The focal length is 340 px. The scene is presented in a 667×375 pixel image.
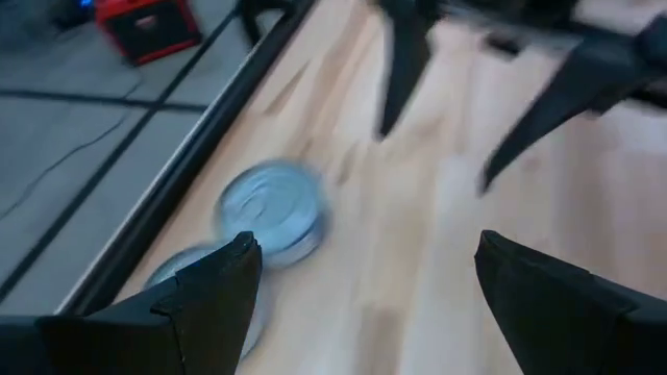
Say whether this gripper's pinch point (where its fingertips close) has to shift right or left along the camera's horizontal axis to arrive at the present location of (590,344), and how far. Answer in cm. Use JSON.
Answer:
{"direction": "right", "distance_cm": 3.8}

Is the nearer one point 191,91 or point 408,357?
point 408,357

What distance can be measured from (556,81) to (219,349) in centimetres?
18.2

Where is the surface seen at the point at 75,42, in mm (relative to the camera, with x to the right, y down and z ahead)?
(-2062, -1173, 2632)

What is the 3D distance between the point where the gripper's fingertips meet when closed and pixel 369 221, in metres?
0.177

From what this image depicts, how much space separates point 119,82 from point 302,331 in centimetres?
250.4

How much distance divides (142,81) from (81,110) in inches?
15.47

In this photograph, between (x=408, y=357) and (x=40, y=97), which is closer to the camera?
(x=408, y=357)

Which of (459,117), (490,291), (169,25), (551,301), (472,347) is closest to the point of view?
(551,301)

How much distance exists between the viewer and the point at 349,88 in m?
0.393

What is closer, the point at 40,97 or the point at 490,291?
the point at 490,291

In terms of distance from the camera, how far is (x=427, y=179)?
0.301m

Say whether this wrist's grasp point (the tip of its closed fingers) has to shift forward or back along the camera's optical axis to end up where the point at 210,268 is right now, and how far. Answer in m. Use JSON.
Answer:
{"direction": "back", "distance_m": 0.032}

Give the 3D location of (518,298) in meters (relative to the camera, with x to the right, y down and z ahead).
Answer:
(0.045, 0.027, 0.083)

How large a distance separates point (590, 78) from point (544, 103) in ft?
0.067

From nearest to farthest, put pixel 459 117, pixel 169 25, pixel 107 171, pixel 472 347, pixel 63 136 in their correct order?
1. pixel 472 347
2. pixel 459 117
3. pixel 107 171
4. pixel 63 136
5. pixel 169 25

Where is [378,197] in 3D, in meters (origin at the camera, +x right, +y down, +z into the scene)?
(0.037, 0.006, 0.298)

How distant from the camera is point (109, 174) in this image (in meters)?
1.675

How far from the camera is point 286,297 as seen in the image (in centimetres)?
25.8

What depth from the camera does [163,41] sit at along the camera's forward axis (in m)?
2.180

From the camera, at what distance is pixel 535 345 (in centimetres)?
7.8

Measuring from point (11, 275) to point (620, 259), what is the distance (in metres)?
1.988

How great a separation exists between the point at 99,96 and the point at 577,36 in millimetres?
2582

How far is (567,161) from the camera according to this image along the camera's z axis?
290 mm

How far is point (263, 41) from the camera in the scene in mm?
459

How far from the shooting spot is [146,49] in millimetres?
2184

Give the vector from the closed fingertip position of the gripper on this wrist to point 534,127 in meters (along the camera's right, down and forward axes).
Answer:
(0.090, -0.051, 0.061)
